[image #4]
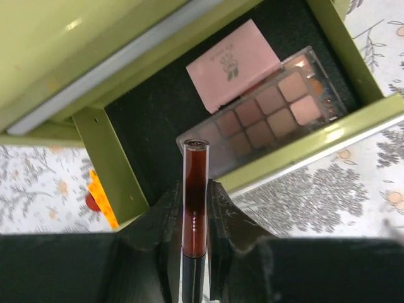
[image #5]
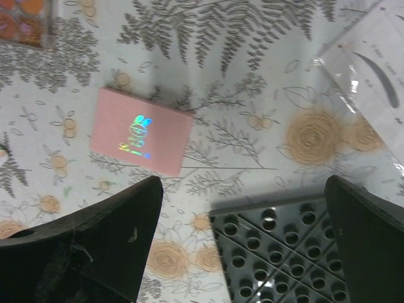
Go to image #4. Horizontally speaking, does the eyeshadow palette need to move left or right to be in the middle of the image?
left
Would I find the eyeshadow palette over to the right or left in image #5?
left
